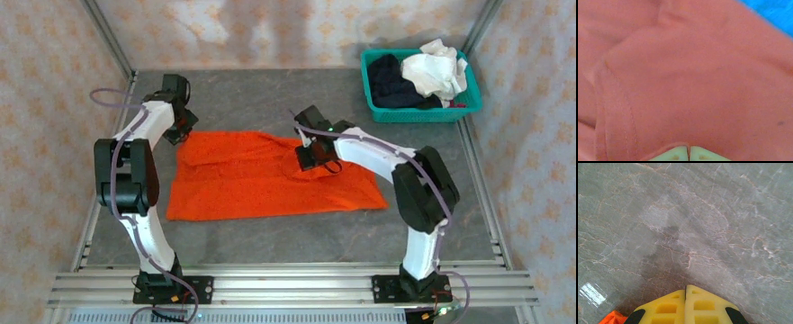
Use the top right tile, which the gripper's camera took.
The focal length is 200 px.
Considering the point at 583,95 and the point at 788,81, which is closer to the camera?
the point at 788,81

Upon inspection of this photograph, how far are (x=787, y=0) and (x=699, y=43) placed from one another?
0.232 feet

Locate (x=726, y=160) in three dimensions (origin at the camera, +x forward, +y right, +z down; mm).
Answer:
(76, 16, 31)

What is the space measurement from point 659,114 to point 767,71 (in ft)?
0.26

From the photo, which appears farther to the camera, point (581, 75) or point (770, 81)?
point (581, 75)

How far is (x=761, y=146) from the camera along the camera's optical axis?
0.13m

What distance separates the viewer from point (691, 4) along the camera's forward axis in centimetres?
14.3

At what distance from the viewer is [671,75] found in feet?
0.46

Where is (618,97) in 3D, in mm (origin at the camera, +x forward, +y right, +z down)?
(143, -48, 12)

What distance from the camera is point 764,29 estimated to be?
0.14 meters

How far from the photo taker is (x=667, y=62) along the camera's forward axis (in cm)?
14.1

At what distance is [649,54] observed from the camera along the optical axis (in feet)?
0.46

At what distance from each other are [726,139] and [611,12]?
0.12 m

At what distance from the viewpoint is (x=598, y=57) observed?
0.507ft

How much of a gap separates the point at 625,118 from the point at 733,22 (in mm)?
102

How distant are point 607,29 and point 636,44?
0.104 ft

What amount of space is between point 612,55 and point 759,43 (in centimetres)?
10.4

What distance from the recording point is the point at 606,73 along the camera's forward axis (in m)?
0.14

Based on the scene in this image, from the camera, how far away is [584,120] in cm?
15.6

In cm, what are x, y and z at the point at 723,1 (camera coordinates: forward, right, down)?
(14.2, 2.7, -5.6)

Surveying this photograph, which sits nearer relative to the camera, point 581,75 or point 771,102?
point 771,102
